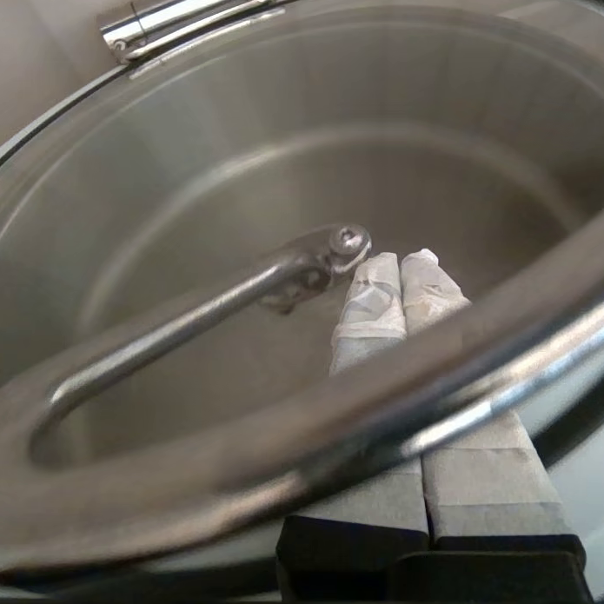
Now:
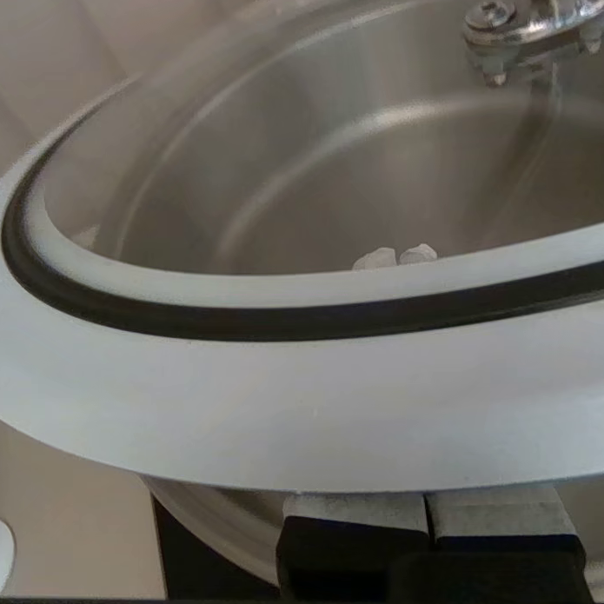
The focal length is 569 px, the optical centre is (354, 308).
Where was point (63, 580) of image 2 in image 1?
out of view
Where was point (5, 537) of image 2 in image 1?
out of view
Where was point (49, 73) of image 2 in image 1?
out of view
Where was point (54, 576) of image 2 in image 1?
out of view
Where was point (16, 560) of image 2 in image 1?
out of view
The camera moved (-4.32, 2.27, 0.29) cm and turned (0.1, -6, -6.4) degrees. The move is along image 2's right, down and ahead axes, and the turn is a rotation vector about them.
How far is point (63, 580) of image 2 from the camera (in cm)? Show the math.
In image 1: out of view, so can't triangulate
Depth ≈ 29.4 cm
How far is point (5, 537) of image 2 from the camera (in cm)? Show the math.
In image 1: out of view, so can't triangulate
Depth ≈ 31.2 cm
